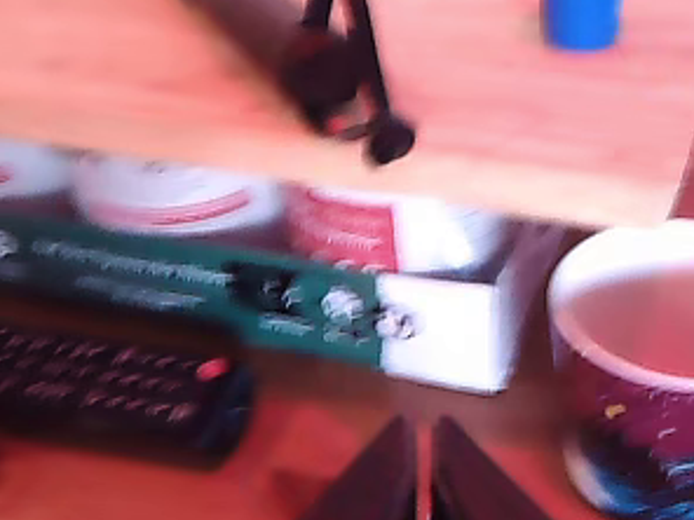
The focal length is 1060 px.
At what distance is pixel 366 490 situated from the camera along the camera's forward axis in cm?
10.9

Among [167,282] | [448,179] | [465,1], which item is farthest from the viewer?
[167,282]

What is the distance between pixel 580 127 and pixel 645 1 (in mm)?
96

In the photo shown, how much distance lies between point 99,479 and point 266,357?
0.087 meters

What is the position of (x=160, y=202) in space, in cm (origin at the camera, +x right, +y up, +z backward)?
(-7.7, 2.4, -44.4)

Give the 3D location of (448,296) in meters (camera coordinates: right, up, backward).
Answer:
(0.039, -0.014, -0.408)

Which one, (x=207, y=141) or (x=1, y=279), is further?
(x=1, y=279)

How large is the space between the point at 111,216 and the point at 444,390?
159 mm

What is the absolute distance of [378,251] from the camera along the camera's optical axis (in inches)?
16.13

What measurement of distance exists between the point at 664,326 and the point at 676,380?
2.86 inches

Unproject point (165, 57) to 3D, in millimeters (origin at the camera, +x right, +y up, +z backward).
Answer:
(-66, 74, -391)

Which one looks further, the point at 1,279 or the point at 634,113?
the point at 1,279

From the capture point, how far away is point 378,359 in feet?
1.449

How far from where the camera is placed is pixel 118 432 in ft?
1.366

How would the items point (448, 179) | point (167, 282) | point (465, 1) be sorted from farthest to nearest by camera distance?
point (167, 282) > point (465, 1) > point (448, 179)

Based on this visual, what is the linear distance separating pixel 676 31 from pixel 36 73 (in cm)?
23.0

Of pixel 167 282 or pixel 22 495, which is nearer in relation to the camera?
pixel 22 495

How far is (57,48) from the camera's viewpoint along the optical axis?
0.408m

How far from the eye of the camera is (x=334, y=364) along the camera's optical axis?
459mm

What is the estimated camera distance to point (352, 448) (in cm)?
42.0

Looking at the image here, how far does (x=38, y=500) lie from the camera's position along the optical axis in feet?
1.358

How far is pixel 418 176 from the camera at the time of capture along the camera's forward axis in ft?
1.061

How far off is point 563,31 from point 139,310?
0.231 m
